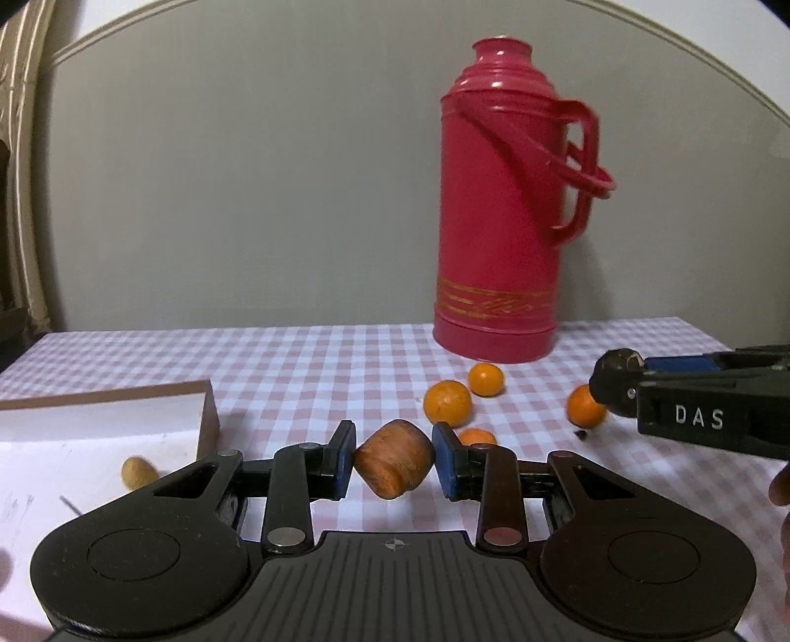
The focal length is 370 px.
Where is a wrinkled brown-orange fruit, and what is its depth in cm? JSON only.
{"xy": [395, 464], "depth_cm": 12.6}
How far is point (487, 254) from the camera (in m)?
0.355
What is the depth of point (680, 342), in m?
0.430
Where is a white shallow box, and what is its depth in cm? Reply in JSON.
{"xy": [99, 435], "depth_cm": 23.0}
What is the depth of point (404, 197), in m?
0.467
